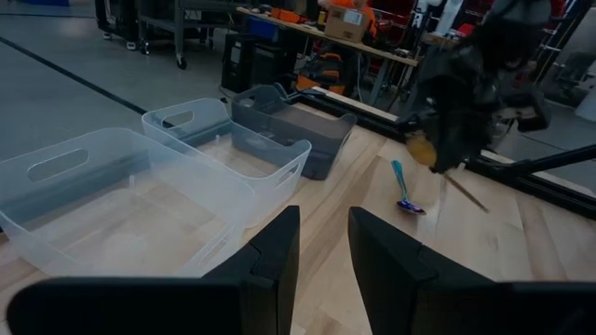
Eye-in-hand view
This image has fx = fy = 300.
Question: In which lateral direction, left or right, does the iridescent blue utensil sit relative to the gripper?
Answer: Right

Question: What is the depth gap between the gripper fingertips and the iridescent blue utensil, along the approach direction only?
Answer: 321 mm

